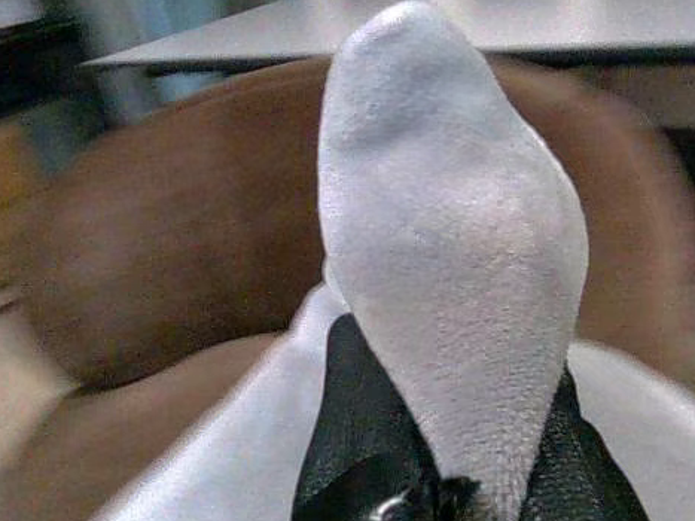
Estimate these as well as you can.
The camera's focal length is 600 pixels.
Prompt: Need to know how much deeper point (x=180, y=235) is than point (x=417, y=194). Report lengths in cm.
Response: 78.6 centimetres

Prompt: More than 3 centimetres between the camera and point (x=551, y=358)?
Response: yes

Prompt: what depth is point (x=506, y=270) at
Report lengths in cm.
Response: 6.3 centimetres

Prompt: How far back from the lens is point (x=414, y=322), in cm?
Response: 6.6 centimetres

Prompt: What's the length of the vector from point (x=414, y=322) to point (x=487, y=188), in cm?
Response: 1.8 centimetres

